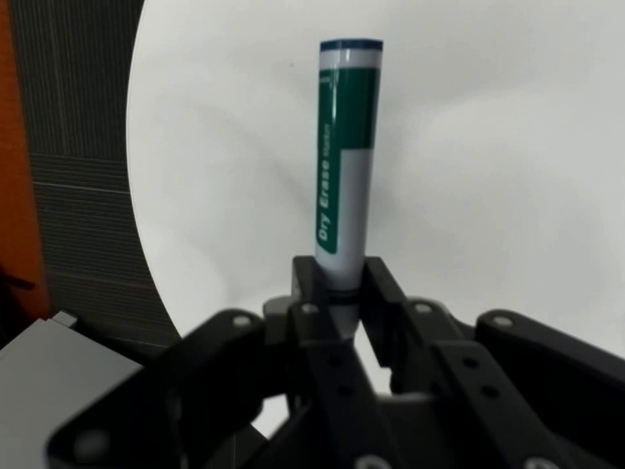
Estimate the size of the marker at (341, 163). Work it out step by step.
True size ~ 7.9 cm
Opposite edges: (330, 297), (352, 39)
Size in the image = sqrt((352 - 330)**2 + (297 - 39)**2) = 259 px
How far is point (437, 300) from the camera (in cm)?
33.6
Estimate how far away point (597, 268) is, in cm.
30.3
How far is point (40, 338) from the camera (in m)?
1.243
